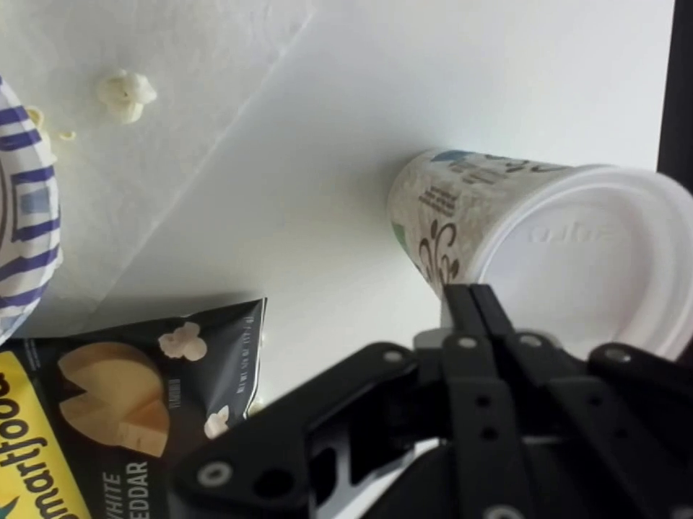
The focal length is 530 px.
Out of the popcorn bag at (141, 404) and the paper cup at (459, 212), the one further from the camera is the popcorn bag.
Checking pixel (411, 89) against pixel (447, 176), the one with less depth is pixel (447, 176).
For pixel (11, 267) versus pixel (309, 257), closer to the camera is pixel (11, 267).
Pixel (164, 261) lies at roughly 9.9in from the camera.
Measured from the camera, pixel (106, 71) is 8.4in away.
